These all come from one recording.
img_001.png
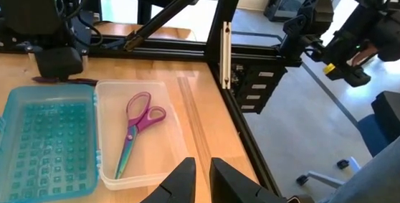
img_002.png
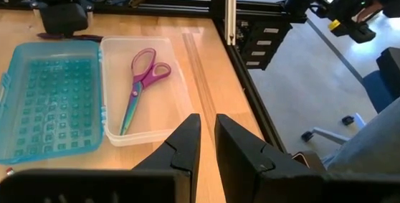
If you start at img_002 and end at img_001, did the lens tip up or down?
Up.

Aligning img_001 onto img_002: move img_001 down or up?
Up.

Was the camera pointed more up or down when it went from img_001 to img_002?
Down.

